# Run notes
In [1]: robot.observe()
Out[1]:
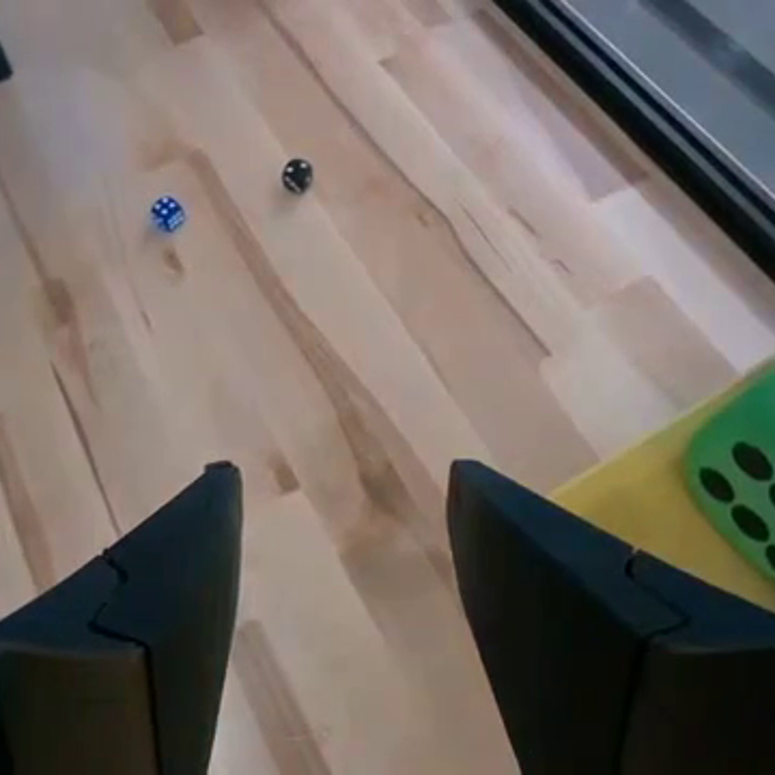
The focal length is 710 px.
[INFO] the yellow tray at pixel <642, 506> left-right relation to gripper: Right
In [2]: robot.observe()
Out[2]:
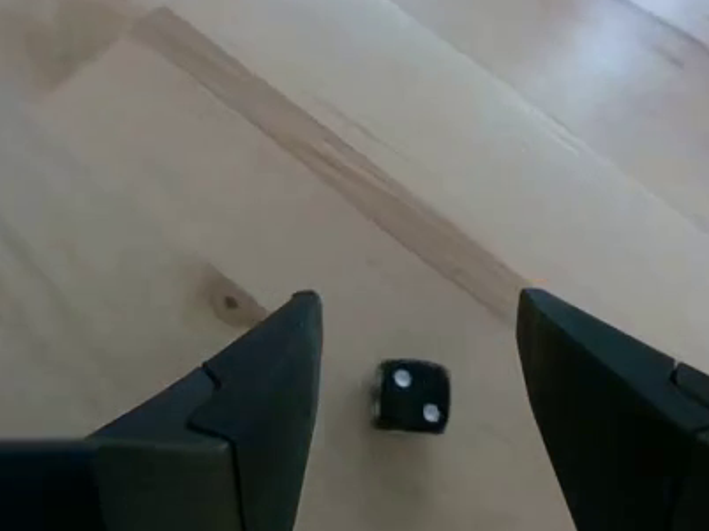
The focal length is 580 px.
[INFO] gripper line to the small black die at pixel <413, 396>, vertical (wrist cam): Down: 14 mm
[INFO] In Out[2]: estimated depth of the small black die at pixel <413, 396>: 112 mm
